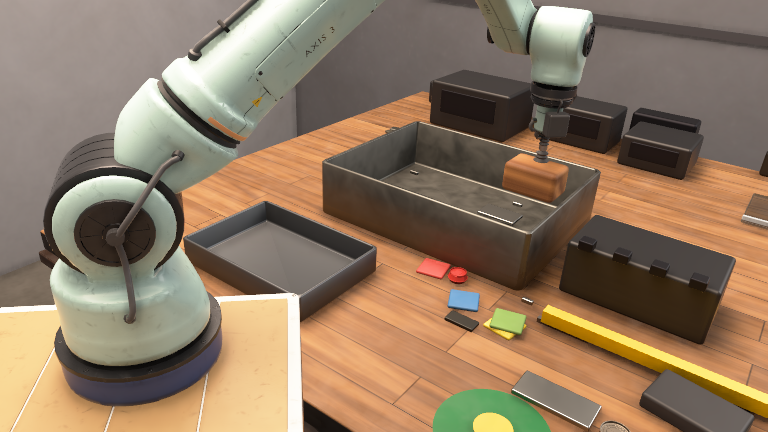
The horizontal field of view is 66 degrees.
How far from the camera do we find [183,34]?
2817 mm

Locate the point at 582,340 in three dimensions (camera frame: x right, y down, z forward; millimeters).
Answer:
(364, 228, 1087)

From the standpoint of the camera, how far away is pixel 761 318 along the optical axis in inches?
46.14

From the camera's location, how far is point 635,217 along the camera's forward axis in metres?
1.542

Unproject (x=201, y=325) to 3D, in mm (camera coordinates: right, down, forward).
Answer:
(-197, 118, 640)

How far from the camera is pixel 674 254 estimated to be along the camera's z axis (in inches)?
44.98

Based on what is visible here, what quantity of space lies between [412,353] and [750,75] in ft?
5.990

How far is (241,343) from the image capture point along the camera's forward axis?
699 millimetres

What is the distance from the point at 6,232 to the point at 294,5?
2.419 metres

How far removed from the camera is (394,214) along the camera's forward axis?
1347 mm

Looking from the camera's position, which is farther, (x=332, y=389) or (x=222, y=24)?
(x=332, y=389)

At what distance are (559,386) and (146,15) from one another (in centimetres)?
244.2

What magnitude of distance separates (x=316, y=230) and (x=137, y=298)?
77.0 centimetres

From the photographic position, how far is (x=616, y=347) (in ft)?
3.414

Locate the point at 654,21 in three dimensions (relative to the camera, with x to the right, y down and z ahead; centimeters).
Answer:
(102.7, -73.8, 225.1)

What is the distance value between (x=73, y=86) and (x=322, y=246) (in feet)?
5.696

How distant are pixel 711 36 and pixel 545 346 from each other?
1655 millimetres

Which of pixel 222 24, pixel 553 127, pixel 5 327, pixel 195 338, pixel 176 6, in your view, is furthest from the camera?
pixel 176 6

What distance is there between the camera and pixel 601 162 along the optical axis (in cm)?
187.2

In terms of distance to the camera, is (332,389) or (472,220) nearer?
(332,389)

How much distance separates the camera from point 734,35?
6.901ft

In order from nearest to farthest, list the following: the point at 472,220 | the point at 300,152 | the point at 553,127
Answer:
the point at 553,127 → the point at 472,220 → the point at 300,152

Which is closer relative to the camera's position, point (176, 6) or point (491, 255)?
point (491, 255)
